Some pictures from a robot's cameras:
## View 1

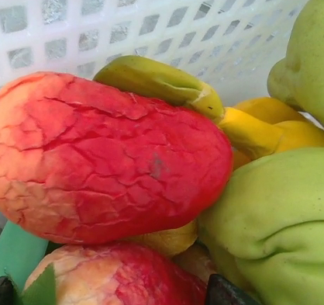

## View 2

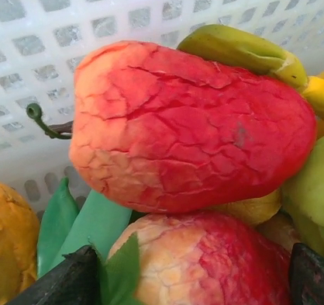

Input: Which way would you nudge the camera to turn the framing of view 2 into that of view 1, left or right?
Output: Right.
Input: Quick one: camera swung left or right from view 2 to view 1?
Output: Right.
